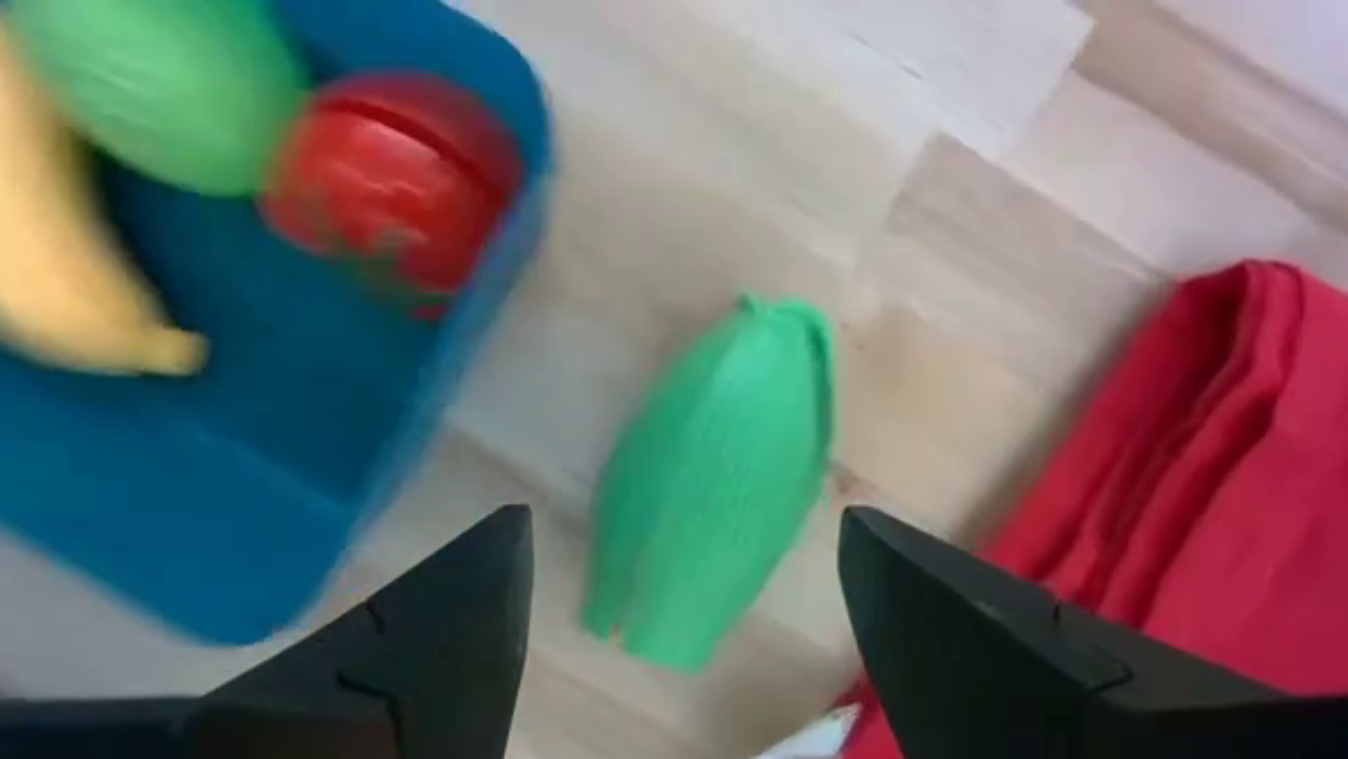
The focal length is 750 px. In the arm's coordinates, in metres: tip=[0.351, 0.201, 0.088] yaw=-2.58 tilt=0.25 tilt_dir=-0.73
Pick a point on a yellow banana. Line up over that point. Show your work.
Yellow banana: pixel (35, 276)
Going straight down, the gripper lands at: (701, 452)
Offset right in the image: about -0.157 m
Offset up in the image: about 0.042 m
Image right, in the arm's axes = (cos(yaw), sin(yaw)) = (cos(-2.58), sin(-2.58)) = (-0.846, -0.533)
Image up, in the arm's axes = (-sin(yaw), cos(yaw)) = (0.533, -0.846)
Move = offset right * image right + offset up * image up = -0.157 * (-0.846, -0.533) + 0.042 * (0.533, -0.846) = (0.155, 0.048) m
New position = tip + move = (0.351, 0.201) + (0.155, 0.048) = (0.506, 0.249) m
Distance to move = sqrt(0.155^2 + 0.048^2) = 0.162 m
Lined up already (within 0.02 m)? 0.162 >= 0.02, so no
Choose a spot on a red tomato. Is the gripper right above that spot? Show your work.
Red tomato: pixel (397, 182)
Going straight down, the gripper lands at: (701, 452)
Offset right in the image: about -0.065 m
Offset up in the image: about 0.061 m
Image right, in the arm's axes = (cos(yaw), sin(yaw)) = (cos(-2.58), sin(-2.58)) = (-0.846, -0.533)
Image up, in the arm's axes = (-sin(yaw), cos(yaw)) = (0.533, -0.846)
Move = offset right * image right + offset up * image up = -0.065 * (-0.846, -0.533) + 0.061 * (0.533, -0.846) = (0.088, -0.017) m
New position = tip + move = (0.351, 0.201) + (0.088, -0.017) = (0.439, 0.184) m
Distance to move = sqrt(0.088^2 + (-0.017)^2) = 0.090 m
Lined up (within 0.02 m)? 0.090 >= 0.02, so no
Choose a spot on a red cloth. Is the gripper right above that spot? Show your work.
Red cloth: pixel (1193, 523)
Going straight down, the gripper lands at: (701, 452)
Offset right in the image: about 0.136 m
Offset up in the image: about -0.024 m
Image right, in the arm's axes = (cos(yaw), sin(yaw)) = (cos(-2.58), sin(-2.58)) = (-0.846, -0.533)
Image up, in the arm's axes = (-sin(yaw), cos(yaw)) = (0.533, -0.846)
Move = offset right * image right + offset up * image up = 0.136 * (-0.846, -0.533) + (-0.024) * (0.533, -0.846) = (-0.128, -0.052) m
New position = tip + move = (0.351, 0.201) + (-0.128, -0.052) = (0.223, 0.149) m
Distance to move = sqrt((-0.128)^2 + (-0.052)^2) = 0.138 m
Lined up (within 0.02 m)? 0.138 >= 0.02, so no
